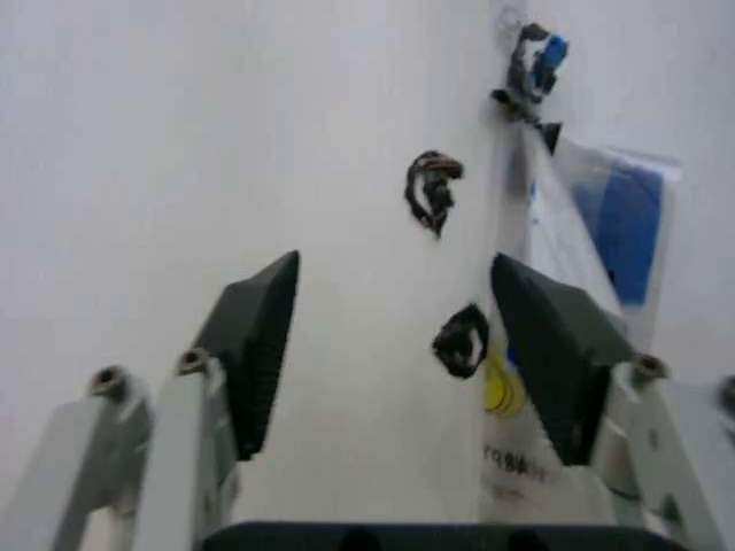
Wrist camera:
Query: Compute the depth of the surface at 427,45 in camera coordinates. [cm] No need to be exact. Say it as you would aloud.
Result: thirty-nine centimetres
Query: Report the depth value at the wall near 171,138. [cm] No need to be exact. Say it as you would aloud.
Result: thirty-five centimetres
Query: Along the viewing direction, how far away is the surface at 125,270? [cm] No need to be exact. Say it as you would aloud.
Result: thirty-six centimetres
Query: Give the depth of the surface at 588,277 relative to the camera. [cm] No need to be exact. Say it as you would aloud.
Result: thirty-three centimetres
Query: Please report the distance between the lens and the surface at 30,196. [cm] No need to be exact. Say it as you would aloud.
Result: thirty-four centimetres
